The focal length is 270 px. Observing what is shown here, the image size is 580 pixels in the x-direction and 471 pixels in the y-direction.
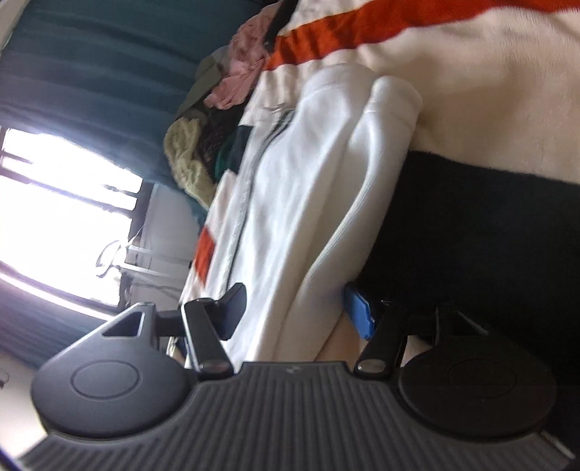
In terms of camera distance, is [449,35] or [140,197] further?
[140,197]

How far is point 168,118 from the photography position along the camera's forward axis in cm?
131.7

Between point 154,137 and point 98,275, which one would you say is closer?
point 98,275

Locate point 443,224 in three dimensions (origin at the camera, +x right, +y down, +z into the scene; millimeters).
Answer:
(71, -1, 117)

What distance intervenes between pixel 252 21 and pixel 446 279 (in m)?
1.34

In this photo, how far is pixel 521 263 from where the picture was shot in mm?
77

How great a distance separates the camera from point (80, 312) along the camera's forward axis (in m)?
1.40

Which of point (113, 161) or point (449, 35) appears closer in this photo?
point (449, 35)

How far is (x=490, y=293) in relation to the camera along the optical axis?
86 millimetres

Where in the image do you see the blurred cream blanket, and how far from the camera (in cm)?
(471, 73), 11.2 cm

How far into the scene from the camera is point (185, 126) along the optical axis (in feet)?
3.89

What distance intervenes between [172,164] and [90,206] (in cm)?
77.9

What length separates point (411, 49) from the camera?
161 mm

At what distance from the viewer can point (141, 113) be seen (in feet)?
4.10

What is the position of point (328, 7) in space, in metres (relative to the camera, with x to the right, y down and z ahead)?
(0.050, -0.335, 0.311)

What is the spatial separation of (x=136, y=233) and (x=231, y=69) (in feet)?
3.77

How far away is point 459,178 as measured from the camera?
115mm

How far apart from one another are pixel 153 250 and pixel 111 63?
3.909 ft
